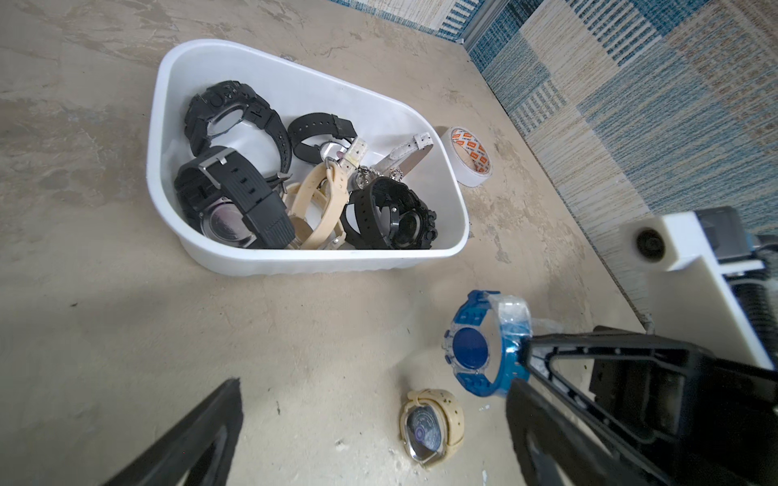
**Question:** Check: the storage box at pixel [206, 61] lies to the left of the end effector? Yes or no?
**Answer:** Yes.

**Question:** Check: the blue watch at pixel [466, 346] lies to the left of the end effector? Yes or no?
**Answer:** No.

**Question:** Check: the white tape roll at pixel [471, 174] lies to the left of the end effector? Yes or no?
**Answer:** No.

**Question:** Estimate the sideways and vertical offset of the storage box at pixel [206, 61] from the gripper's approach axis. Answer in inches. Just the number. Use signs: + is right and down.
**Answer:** [-4.7, -4.1]

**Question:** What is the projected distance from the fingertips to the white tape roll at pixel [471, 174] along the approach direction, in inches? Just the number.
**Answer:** 12.6

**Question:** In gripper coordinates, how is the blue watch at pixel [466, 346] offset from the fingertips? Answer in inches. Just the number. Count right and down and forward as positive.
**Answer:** [2.4, 2.3, 2.8]

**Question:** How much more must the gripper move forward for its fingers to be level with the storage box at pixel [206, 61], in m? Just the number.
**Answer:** 0.160

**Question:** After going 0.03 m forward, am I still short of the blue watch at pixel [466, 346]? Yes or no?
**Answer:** Yes.

